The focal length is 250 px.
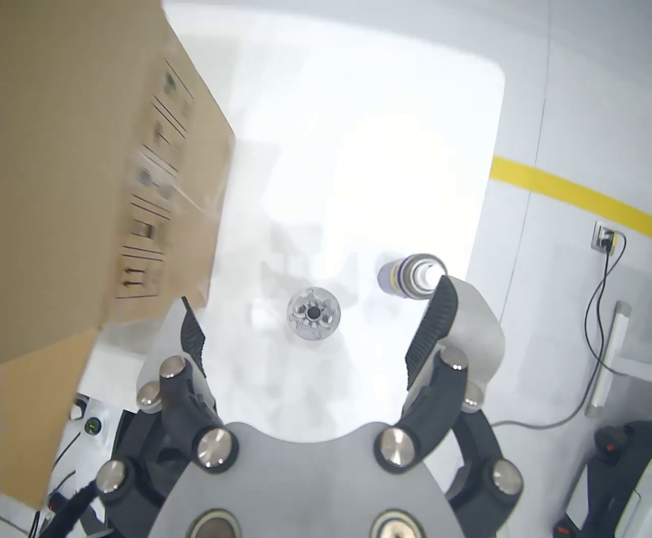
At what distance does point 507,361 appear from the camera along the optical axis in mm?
884

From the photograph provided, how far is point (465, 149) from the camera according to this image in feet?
1.043

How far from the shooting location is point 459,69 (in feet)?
1.035

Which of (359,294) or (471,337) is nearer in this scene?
(471,337)

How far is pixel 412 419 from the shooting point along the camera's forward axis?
0.210 ft

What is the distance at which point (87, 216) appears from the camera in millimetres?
143

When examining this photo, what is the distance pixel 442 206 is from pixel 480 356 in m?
0.288

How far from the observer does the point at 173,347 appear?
0.091 m

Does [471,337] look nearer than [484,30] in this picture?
Yes

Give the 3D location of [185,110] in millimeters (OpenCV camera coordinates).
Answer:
(-123, -149, 215)

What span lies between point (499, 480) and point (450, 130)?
380 millimetres

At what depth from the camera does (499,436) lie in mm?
869

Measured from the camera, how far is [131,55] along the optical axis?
14.4 cm

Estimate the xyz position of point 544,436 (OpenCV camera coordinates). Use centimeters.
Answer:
(86.3, 61.8, 86.8)

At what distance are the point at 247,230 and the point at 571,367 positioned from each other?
1277mm

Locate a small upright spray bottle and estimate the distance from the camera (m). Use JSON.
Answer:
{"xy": [407, 277], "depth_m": 0.227}

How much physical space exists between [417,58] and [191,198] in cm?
35.7

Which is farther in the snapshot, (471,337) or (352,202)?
(352,202)
